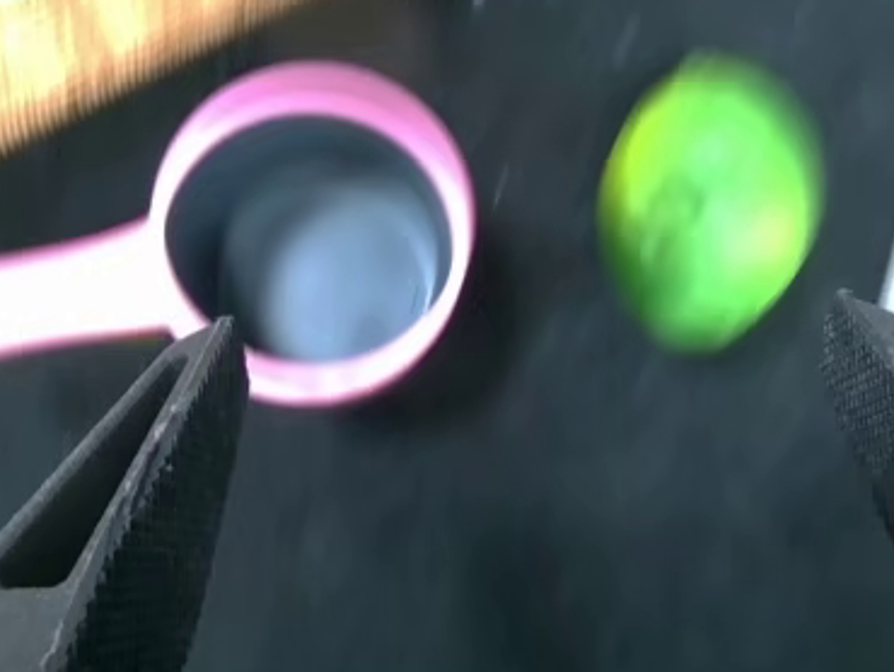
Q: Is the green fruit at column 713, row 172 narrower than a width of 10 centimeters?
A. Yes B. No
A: A
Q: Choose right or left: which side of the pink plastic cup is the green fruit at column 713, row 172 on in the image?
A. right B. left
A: A
